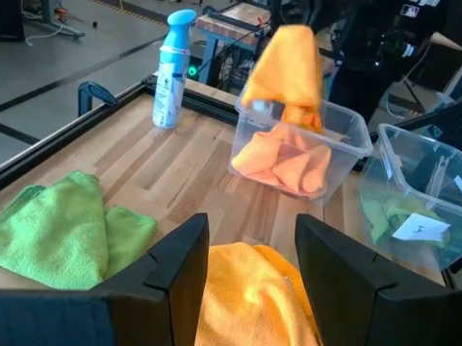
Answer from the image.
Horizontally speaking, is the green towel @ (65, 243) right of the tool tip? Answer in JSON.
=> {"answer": false}
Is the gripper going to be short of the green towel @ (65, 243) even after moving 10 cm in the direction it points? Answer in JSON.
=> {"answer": true}
